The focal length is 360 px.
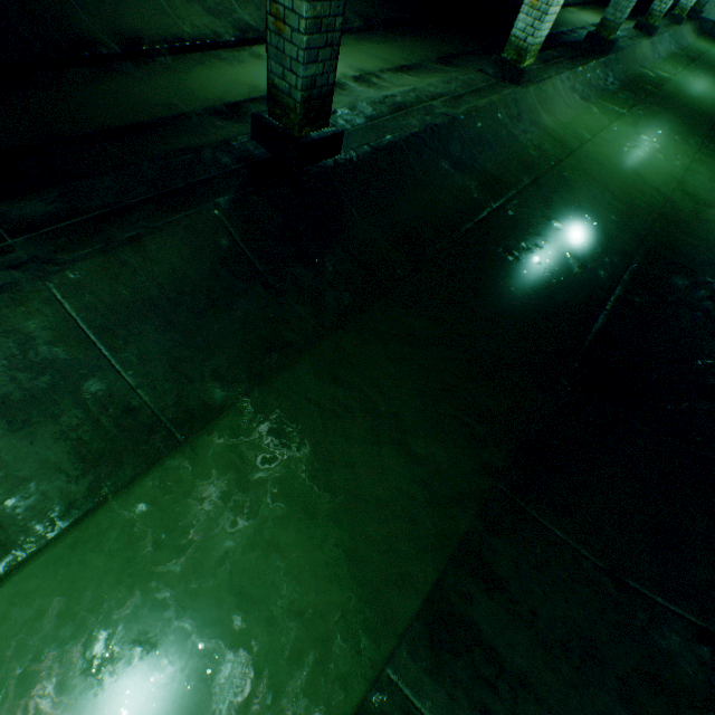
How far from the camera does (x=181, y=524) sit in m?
2.06

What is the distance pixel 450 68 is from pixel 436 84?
6.94 ft

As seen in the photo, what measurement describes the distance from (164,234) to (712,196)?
8.19 meters

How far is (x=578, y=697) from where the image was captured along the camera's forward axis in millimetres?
1790

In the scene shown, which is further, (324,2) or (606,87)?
(606,87)

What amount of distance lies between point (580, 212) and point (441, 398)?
13.3ft

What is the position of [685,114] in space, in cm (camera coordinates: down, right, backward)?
(-609, 821, -895)

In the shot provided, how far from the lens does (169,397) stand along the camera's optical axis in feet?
7.57

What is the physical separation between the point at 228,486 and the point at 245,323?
3.84 feet

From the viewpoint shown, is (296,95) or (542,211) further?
(542,211)

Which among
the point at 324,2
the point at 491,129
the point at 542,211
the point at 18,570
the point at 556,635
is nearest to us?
the point at 18,570

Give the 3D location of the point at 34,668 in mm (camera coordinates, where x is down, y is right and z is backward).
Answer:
(1427, -1483, -1640)

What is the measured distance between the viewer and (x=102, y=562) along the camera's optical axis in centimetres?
190

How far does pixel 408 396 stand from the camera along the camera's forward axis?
2838 mm

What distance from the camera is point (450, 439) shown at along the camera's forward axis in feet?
8.86

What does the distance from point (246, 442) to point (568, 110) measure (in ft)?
27.2

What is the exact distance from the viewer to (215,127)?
4.08m

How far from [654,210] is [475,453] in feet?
18.4

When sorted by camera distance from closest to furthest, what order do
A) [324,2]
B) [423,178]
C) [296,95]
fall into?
[324,2], [296,95], [423,178]

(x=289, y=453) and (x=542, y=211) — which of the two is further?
(x=542, y=211)

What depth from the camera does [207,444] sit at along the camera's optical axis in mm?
2332

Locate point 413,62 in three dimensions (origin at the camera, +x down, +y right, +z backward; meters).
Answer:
(-5.86, 1.12, -7.09)

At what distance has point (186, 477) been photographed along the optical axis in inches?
86.6
